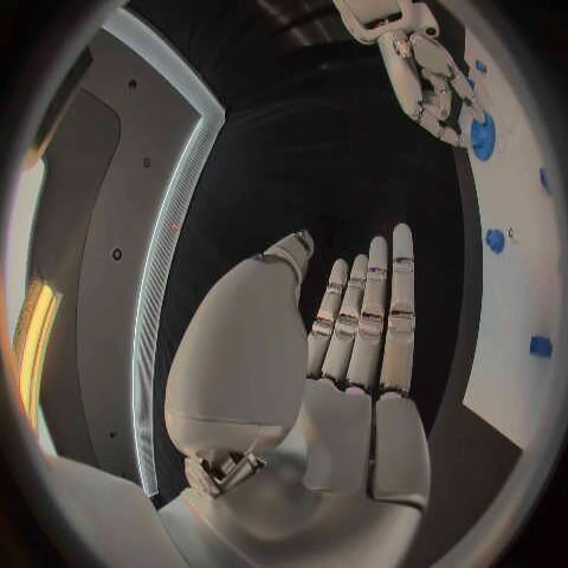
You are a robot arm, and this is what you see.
Seen from the camera, the surface at (x=260, y=202) lies further off than the surface at (x=327, y=182) by about 5.0 inches.
Straight-line distance, the surface at (x=250, y=234) to the surface at (x=259, y=144): 20.1 inches.
Measured from the camera, the surface at (x=259, y=144) is 32.7 inches away.
The estimated depth of the surface at (x=194, y=244) from the camera is 34.4 inches.
The camera is separated from the surface at (x=250, y=234) by 27.7 inches.
The depth offset of the surface at (x=282, y=104) relative to the surface at (x=289, y=221) is 8.3 inches.
A straight line from the surface at (x=289, y=221) to the surface at (x=260, y=202) would be 7.4 inches long.
